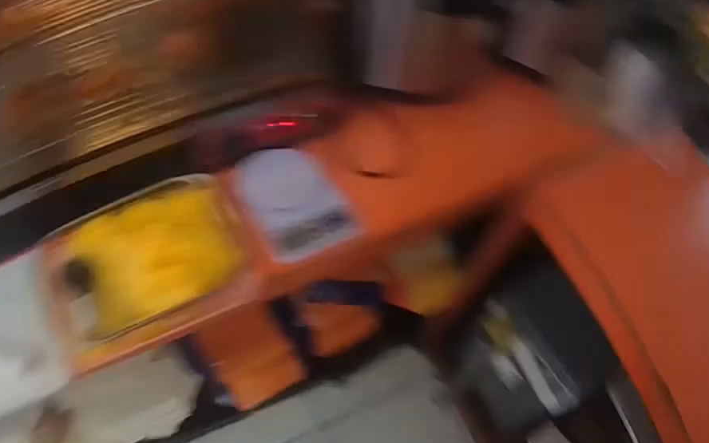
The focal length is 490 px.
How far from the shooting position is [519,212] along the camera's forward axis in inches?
35.52

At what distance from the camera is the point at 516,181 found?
898 millimetres

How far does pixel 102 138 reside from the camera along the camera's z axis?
0.674 m

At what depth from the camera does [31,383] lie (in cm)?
53.4

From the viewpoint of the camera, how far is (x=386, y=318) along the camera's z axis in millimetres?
1317

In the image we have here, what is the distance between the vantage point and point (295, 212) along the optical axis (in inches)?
29.79

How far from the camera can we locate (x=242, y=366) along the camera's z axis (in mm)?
1065
